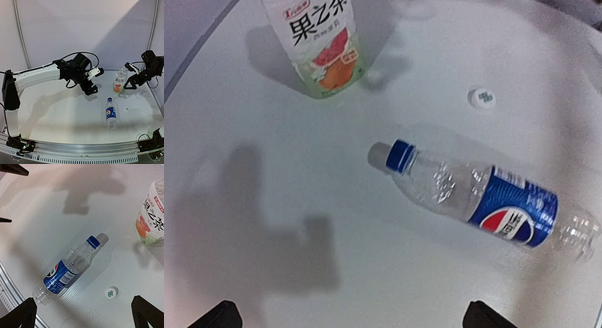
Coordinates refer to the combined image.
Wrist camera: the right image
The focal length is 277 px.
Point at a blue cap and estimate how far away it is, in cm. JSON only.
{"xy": [401, 154], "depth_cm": 25.5}
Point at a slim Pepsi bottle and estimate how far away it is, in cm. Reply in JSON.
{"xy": [482, 203], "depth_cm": 22.3}
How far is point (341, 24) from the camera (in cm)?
23.6
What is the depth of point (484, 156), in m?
0.29
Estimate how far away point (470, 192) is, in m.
0.23
